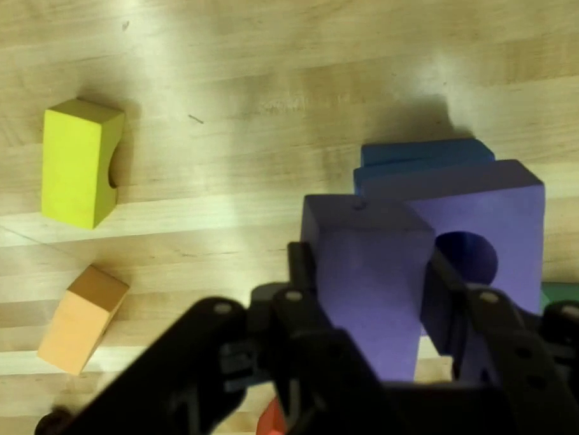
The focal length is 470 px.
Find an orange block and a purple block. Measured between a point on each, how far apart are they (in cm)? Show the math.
Orange block: pixel (76, 326), depth: about 35.6 cm
Purple block: pixel (372, 293), depth: about 15.4 cm
Gap in the image plane: about 19.3 cm
Depth gap = 35.6 - 15.4 = 20.2 cm
Total distance = sqrt(gap in the image plane^2 + depth gap^2) = sqrt(19.3^2 + 20.2^2) = 27.9 cm
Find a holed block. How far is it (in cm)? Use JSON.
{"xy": [515, 229], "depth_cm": 20.2}
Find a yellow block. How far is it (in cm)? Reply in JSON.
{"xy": [72, 165], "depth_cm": 29.7}
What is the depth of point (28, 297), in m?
0.397
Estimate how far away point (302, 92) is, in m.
0.300
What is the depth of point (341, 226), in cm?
14.7
